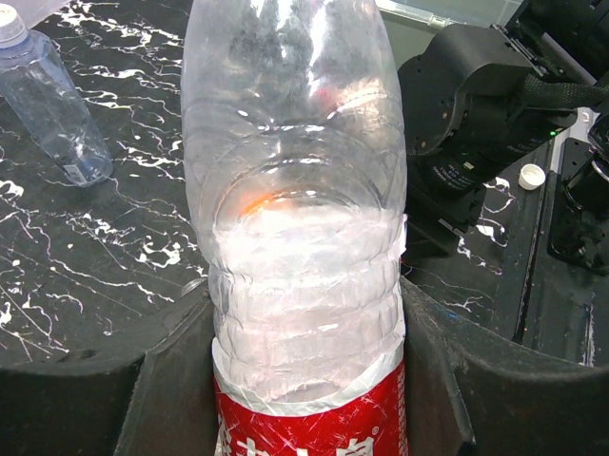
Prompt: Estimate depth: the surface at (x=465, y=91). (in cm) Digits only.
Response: 21

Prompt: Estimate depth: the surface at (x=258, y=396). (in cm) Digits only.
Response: 9

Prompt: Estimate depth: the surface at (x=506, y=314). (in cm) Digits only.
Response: 41

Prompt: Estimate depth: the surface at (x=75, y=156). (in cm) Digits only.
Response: 42

